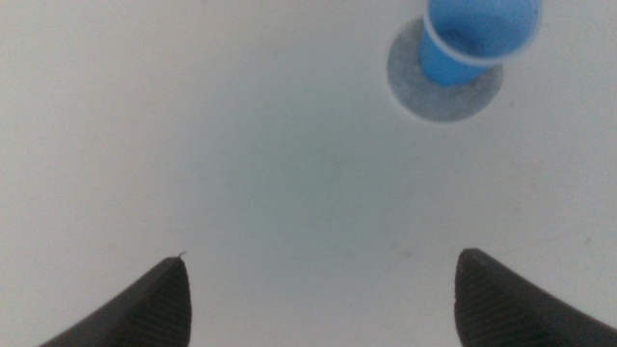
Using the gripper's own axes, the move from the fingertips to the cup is 12.2 centimetres to the right, 3.7 centimetres up and 24.3 centimetres forward.
